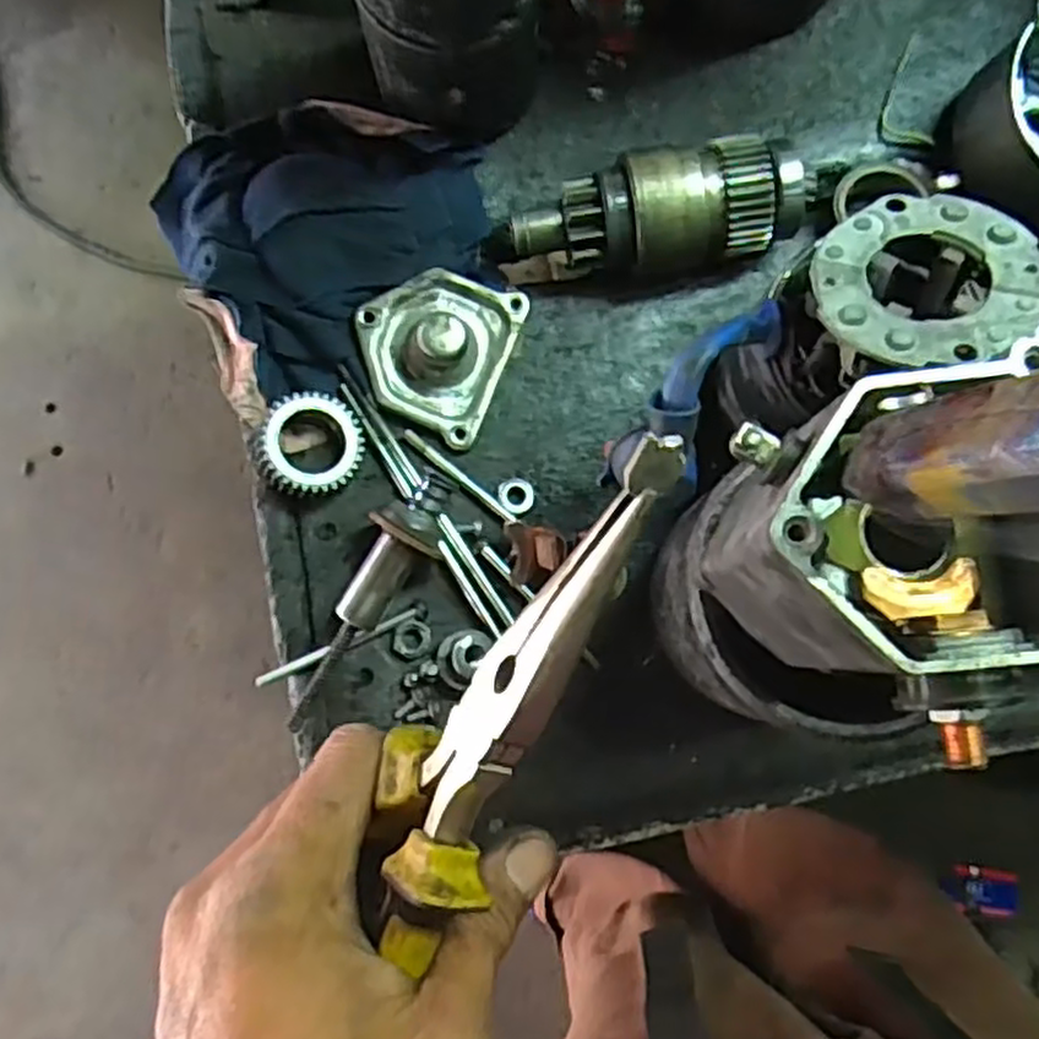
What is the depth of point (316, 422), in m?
0.388
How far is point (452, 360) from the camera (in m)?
0.388
